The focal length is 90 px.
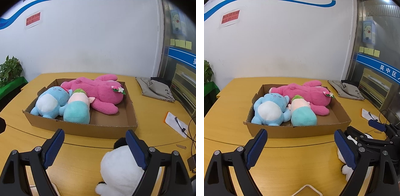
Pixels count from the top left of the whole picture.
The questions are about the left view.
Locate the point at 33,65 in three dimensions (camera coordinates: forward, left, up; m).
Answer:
(0.907, 0.794, 0.418)

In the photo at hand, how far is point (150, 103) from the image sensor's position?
0.534 metres

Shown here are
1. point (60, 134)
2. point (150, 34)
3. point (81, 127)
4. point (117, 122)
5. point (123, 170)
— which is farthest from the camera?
point (150, 34)

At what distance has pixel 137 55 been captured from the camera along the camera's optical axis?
81.8cm

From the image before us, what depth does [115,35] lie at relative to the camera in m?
0.732

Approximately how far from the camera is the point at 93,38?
29.99 inches

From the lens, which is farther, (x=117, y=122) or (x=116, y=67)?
(x=116, y=67)

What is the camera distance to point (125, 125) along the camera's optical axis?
0.369m

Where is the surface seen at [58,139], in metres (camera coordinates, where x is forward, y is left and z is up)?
(0.091, 0.044, -0.046)

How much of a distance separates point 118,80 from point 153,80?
0.338m

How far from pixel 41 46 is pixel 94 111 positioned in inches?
37.98

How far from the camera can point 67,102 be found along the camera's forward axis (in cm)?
40.5

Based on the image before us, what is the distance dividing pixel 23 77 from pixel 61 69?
64.0cm

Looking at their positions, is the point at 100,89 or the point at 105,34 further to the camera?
the point at 105,34

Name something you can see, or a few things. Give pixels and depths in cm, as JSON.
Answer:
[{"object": "yellow wooden desk", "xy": [19, 135], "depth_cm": 27.4}, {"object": "white belly", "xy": [49, 104], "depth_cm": 33.3}, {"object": "shallow brown cardboard box", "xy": [70, 128], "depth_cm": 29.5}, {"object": "green tuft", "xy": [79, 90], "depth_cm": 39.3}, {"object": "large pink plush bear", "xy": [98, 92], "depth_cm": 44.2}]

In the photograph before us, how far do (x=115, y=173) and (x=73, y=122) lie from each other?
19.7cm

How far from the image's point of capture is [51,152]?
6.9 centimetres

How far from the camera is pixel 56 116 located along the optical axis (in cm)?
35.5
